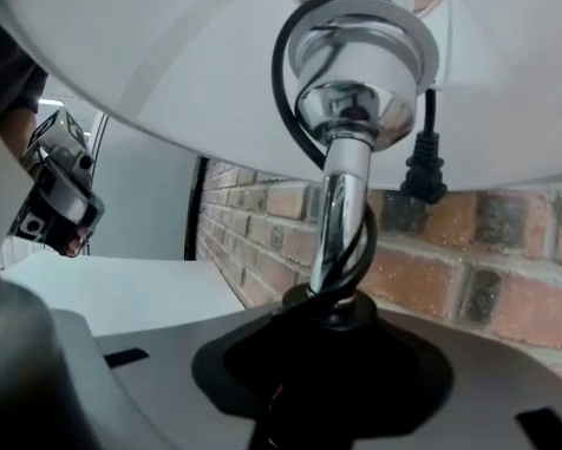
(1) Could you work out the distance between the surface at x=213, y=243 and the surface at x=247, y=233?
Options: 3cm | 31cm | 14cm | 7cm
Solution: 31cm
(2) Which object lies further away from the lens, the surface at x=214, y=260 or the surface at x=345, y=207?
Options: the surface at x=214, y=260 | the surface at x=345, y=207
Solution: the surface at x=214, y=260
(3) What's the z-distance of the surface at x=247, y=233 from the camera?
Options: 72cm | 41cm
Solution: 41cm
